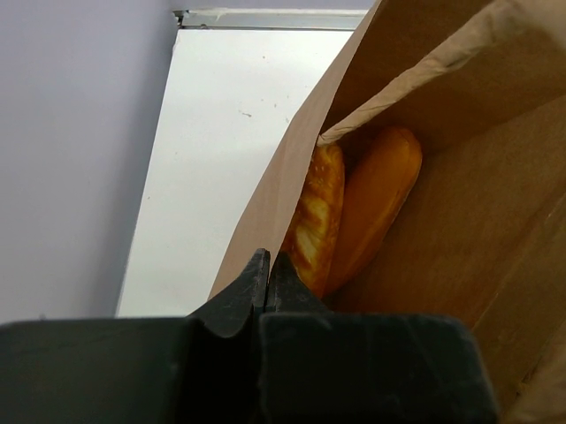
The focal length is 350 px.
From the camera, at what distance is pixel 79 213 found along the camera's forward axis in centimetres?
40.0

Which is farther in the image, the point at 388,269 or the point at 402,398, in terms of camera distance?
the point at 388,269

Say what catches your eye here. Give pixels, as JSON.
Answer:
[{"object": "bag", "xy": [494, 221]}]

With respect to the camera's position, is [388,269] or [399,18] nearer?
[399,18]

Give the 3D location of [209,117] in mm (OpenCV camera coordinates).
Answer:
(-104, -135, 469)

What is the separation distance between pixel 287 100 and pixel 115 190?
25.7 centimetres

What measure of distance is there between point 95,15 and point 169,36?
0.14m

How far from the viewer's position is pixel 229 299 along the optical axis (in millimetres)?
91

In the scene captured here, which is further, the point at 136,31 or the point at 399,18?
the point at 136,31

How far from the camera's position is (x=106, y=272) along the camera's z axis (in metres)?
0.45

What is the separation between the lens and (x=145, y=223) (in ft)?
1.48

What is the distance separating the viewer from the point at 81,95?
387 mm

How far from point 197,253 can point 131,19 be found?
325 millimetres

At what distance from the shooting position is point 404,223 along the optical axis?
243 millimetres

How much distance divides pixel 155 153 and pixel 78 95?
0.372 ft

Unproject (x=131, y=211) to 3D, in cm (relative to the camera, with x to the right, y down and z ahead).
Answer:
(-20.7, -0.7, 46.3)

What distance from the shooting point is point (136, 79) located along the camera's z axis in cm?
47.8

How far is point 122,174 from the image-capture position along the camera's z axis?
0.46 metres
